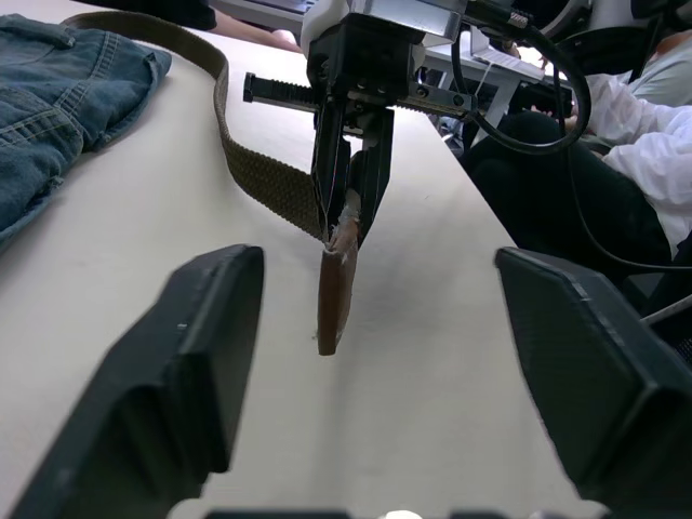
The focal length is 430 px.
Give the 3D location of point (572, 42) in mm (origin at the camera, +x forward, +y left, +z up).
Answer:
(309, -169, 160)

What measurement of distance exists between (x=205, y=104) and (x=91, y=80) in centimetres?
9.4

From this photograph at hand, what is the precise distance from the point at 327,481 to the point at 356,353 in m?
0.06

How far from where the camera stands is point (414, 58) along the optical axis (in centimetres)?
19.4

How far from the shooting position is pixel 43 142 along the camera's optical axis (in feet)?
0.82

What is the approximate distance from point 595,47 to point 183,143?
1.031ft

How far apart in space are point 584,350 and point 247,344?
0.182ft

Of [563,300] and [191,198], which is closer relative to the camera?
[563,300]

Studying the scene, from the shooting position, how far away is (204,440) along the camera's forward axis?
0.06 meters

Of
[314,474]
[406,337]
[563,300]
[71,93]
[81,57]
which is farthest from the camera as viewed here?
[81,57]

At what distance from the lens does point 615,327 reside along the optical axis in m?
0.06

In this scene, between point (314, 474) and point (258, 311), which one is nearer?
point (258, 311)

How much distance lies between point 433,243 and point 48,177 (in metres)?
0.24

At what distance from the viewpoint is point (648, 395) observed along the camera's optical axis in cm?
5.4

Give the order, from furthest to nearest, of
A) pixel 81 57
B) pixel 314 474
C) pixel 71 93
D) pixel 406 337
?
pixel 81 57 → pixel 71 93 → pixel 406 337 → pixel 314 474

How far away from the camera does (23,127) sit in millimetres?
243

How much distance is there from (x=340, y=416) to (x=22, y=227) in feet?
0.58

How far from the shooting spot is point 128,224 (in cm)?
24.2

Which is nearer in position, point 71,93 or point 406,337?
point 406,337

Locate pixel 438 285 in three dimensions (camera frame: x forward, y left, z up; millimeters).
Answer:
(270, -60, -17)

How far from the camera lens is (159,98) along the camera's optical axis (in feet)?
1.25

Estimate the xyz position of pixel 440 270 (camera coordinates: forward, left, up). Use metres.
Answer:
(0.284, -0.064, -0.008)

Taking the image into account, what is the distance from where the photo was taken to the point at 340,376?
0.643ft
